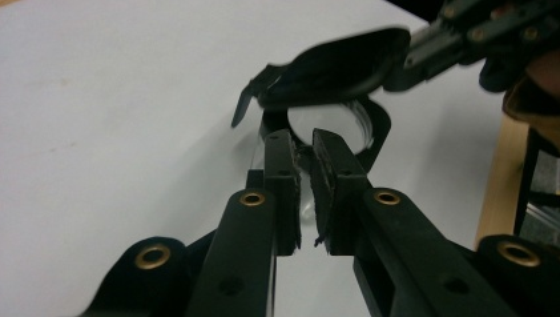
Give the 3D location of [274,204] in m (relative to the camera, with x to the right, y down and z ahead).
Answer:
(-0.001, 0.012, 0.074)

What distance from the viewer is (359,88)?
15.4 centimetres

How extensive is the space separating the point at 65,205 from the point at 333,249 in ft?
0.677

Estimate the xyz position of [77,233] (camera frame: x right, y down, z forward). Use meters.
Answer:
(-0.138, 0.051, 0.196)

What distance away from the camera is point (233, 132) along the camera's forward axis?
0.267 metres

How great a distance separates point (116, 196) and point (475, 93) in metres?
0.431

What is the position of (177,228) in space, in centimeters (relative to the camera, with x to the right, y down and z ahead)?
(-7.5, 5.1, 21.2)

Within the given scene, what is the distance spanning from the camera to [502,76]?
0.175 meters

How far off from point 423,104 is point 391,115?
54 mm

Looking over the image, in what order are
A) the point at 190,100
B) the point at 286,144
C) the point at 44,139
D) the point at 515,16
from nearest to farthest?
1. the point at 286,144
2. the point at 515,16
3. the point at 44,139
4. the point at 190,100

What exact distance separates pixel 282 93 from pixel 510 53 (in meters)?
0.123

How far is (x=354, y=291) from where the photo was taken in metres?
0.213

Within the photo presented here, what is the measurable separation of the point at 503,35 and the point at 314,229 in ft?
0.564

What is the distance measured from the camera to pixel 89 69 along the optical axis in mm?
271

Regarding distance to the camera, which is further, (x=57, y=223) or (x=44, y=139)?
(x=44, y=139)

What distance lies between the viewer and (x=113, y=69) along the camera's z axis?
0.277 metres

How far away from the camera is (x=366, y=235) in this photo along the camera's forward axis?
0.072m

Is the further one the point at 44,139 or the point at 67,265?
the point at 44,139

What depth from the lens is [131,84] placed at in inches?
10.69

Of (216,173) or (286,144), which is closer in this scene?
(286,144)

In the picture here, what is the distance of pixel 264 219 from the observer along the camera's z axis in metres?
0.068

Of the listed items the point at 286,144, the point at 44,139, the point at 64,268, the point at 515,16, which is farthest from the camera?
the point at 44,139

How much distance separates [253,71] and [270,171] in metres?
0.253
